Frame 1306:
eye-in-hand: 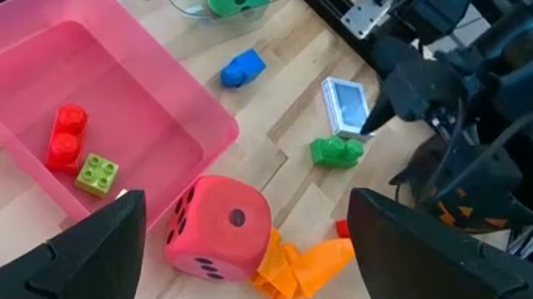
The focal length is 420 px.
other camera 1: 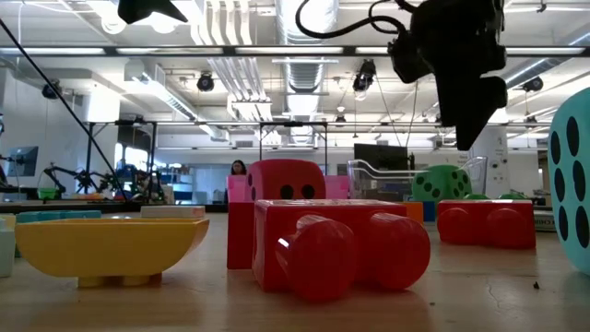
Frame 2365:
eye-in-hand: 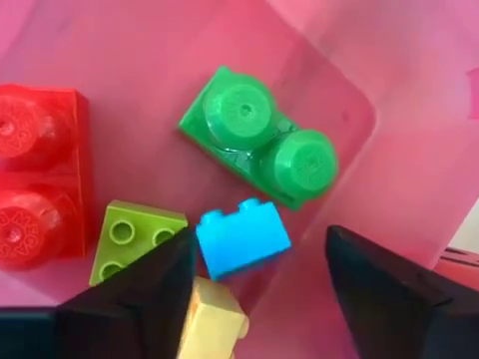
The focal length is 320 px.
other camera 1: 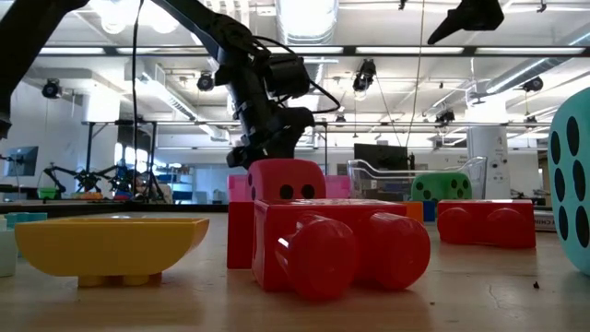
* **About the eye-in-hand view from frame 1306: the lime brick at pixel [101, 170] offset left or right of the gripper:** 12.1 centimeters to the left
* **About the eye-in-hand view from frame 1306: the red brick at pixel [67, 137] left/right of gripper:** left
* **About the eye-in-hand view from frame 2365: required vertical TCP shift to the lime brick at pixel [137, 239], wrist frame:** 0.7 centimeters down
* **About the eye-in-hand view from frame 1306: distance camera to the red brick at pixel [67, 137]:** 40.3 centimeters
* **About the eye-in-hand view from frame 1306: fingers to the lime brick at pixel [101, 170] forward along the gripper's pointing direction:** 28.2 centimeters
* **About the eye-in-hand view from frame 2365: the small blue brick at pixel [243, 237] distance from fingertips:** 1.7 centimeters
